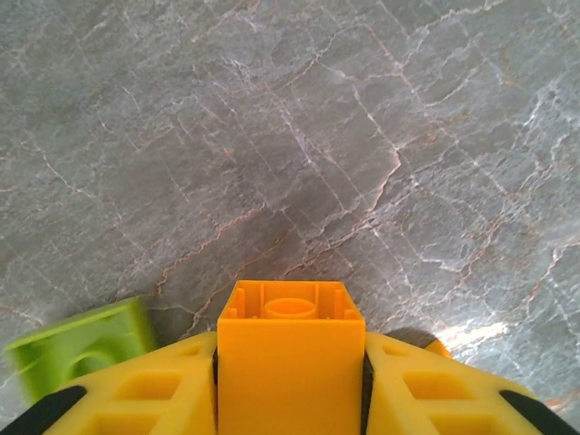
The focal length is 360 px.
Which is farther away in this picture, the orange brick at (290, 319) or the spot at (351, 164)?
Answer:
spot at (351, 164)
Which is farther away in this picture, the spot at (126, 367) or the spot at (111, 16)?
Answer:
spot at (111, 16)
Less than 4.8cm between the lens and the spot at (171, 333)? True or false?
Answer:
false
How far from the orange brick at (290, 319) is the spot at (171, 333), in centimetres? Roughly is fine.
Answer:
5
